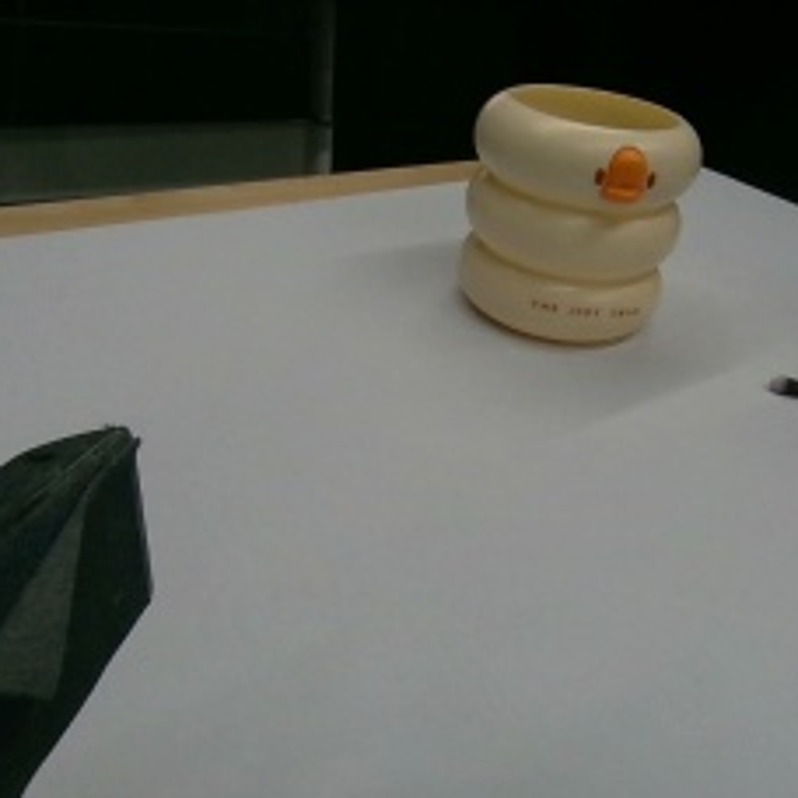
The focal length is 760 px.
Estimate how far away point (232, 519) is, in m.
0.24
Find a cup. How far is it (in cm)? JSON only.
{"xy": [586, 152], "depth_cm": 30.6}
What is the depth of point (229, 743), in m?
0.18
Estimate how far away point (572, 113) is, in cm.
37.4
